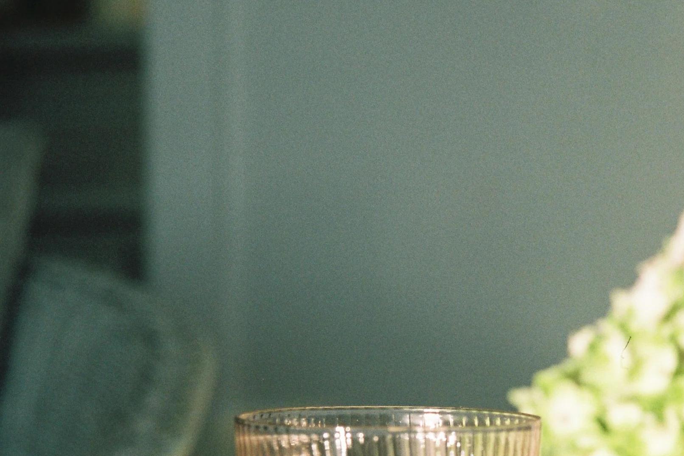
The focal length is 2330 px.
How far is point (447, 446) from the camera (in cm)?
55.9
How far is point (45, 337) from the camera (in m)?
1.133
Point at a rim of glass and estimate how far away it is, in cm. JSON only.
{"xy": [383, 420], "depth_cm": 57.3}
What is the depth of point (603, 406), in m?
0.835
